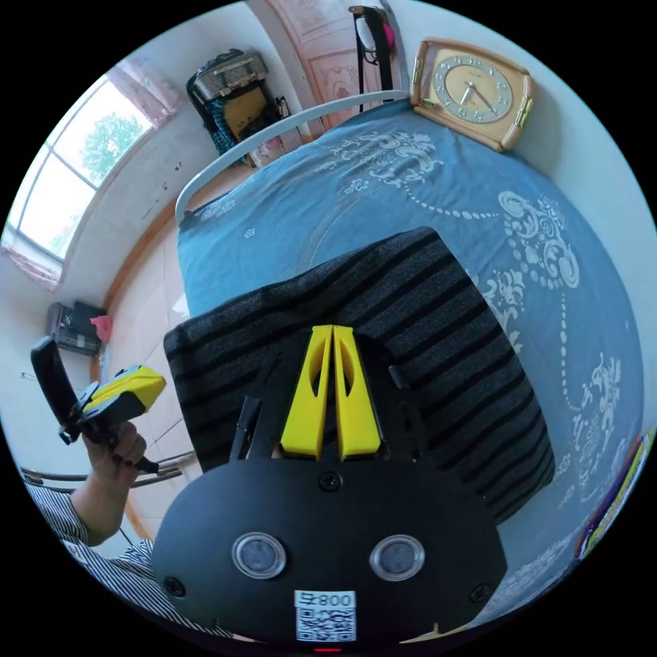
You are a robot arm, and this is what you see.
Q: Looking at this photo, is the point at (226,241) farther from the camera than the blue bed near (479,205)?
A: Yes.
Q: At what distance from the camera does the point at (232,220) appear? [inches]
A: 15.8in or so.
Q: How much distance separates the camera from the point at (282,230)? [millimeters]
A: I'd say 356mm.
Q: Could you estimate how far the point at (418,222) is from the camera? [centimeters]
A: Maybe 29.5cm.
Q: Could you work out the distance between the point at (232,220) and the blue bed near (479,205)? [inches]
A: 22.6in
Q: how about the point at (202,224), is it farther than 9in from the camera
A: Yes.
